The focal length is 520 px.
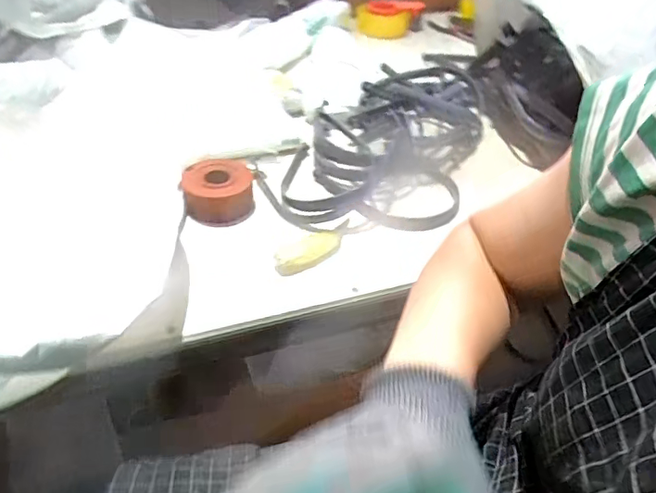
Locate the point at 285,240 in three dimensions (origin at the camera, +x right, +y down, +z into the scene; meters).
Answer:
(-0.061, -0.009, 0.750)

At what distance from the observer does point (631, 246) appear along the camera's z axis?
267 millimetres

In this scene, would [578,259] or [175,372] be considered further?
[175,372]

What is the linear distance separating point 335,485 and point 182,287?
0.490 meters

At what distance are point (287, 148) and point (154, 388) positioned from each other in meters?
0.448

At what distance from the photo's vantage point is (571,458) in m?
0.279

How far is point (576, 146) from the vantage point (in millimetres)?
315

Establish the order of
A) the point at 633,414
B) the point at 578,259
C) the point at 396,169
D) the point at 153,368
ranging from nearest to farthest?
the point at 633,414 < the point at 578,259 < the point at 153,368 < the point at 396,169

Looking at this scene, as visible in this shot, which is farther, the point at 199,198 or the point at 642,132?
the point at 199,198

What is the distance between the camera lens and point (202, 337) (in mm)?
586

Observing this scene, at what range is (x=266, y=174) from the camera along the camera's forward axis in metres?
0.859

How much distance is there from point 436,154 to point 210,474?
0.599 m

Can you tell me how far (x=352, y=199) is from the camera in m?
0.733

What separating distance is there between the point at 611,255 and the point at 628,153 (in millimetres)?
57

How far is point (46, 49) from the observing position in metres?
1.005

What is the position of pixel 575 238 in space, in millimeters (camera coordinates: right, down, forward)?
(141, -4, 295)

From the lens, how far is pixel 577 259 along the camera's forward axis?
11.87 inches

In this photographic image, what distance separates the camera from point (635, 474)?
0.225m

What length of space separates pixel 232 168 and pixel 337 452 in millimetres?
587

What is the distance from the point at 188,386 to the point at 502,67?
658mm

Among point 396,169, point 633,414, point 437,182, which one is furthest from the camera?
point 437,182

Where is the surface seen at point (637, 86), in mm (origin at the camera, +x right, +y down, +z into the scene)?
(175, -91, 294)
